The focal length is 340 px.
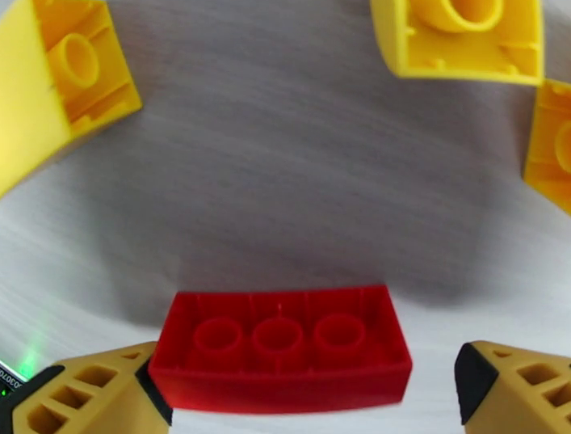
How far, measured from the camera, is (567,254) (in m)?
0.093

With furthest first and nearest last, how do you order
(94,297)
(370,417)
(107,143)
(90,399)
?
1. (370,417)
2. (94,297)
3. (107,143)
4. (90,399)

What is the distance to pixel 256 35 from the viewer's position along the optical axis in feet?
0.221

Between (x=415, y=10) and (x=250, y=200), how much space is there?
0.192 feet

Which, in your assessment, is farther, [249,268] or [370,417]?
[370,417]

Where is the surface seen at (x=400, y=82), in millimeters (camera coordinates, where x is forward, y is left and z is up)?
(71, -26, 31)

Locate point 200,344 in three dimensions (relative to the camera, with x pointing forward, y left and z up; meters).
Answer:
(0.079, 0.022, -0.032)

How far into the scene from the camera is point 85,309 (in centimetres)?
10.3

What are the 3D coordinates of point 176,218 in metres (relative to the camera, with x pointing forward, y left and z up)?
(0.087, 0.029, -0.001)

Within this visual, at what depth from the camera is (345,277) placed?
0.095 metres

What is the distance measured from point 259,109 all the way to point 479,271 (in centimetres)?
8.2

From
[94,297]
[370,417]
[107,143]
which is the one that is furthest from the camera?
[370,417]

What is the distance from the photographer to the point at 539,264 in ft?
0.310

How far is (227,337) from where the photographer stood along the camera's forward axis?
0.085 metres

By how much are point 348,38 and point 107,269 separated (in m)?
0.094

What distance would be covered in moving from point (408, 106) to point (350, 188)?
2.5 centimetres

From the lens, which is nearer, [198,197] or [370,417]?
[198,197]

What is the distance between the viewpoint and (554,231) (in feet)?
0.291

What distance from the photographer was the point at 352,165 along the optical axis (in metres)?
0.080

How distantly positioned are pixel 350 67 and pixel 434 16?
2.4 cm

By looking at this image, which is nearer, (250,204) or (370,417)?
(250,204)

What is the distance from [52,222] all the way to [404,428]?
0.177m

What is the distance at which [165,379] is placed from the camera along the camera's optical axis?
0.071 metres
